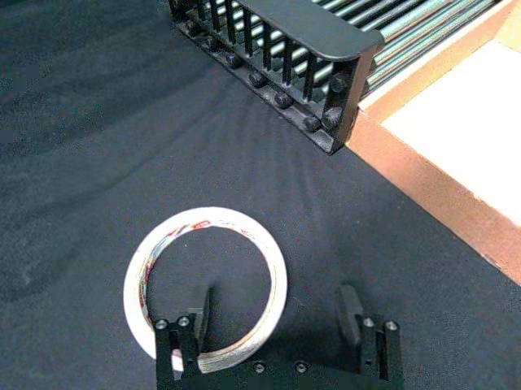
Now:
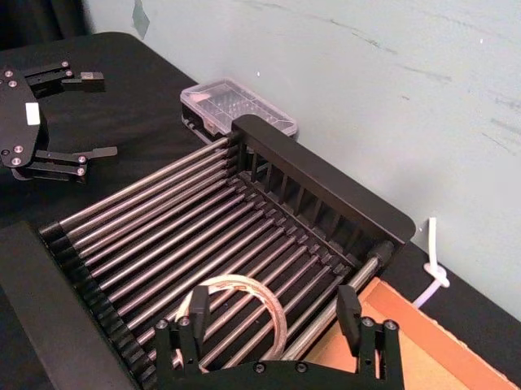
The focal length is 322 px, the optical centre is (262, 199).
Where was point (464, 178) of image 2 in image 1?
out of view
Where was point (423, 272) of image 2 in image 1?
out of view
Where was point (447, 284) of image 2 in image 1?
out of view
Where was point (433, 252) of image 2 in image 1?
out of view
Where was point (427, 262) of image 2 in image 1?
out of view
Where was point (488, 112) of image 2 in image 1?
out of view
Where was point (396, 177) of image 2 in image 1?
out of view
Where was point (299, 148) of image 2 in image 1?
out of view
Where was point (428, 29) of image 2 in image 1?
out of view
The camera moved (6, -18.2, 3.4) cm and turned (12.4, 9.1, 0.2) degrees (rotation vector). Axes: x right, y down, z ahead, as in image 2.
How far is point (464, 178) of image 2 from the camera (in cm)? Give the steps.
Same point in image 1: out of view, so can't triangulate
Depth ≈ 30.3 cm
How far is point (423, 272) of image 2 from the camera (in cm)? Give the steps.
Same point in image 1: out of view, so can't triangulate
Depth ≈ 34.3 cm
